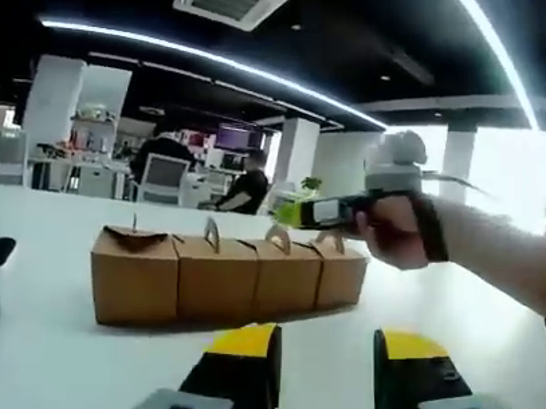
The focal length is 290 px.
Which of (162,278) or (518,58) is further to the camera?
(518,58)

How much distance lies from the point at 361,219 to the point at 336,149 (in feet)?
19.898

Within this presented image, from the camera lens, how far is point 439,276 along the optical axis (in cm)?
65.7

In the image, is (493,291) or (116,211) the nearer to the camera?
(493,291)

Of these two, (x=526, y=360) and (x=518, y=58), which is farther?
(x=518, y=58)

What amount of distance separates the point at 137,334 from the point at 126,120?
19.847ft

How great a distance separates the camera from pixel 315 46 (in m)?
3.075

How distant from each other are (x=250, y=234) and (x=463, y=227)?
688 mm

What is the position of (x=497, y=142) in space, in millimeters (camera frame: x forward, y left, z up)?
(3459, -3580, 1015)

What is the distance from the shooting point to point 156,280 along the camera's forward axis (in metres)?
0.276

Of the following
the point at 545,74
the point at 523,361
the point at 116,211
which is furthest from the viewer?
the point at 545,74

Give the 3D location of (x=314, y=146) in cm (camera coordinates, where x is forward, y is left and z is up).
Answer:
(627.5, -92.5, 130.3)

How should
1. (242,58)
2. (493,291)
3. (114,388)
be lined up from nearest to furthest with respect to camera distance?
(114,388)
(493,291)
(242,58)

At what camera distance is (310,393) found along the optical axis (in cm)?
21.4

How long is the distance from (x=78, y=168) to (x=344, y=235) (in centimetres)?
325.8

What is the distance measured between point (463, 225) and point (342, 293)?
0.801 ft

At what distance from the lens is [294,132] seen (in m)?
6.024

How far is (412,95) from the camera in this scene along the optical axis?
3901 millimetres

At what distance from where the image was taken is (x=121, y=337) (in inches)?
9.43

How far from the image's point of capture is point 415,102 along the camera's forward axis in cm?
398.8

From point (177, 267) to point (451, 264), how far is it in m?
0.889

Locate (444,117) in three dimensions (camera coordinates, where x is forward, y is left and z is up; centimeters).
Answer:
(419.3, -299.8, 157.1)

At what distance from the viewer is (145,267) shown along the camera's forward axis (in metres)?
0.268
